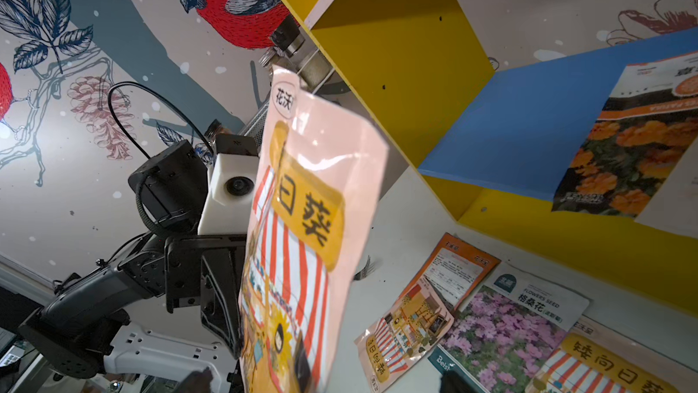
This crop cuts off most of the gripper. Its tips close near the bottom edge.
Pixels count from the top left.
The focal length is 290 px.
To aim at the blue board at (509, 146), where should the TCP go, across and up or down in centimeters? Lining the jaws up with the blue board requires a translation of 22.9 centimeters right and 0.2 centimeters up.
Is the blue board still farther away than 20 centimeters along the line the tool tip is pointing? Yes.
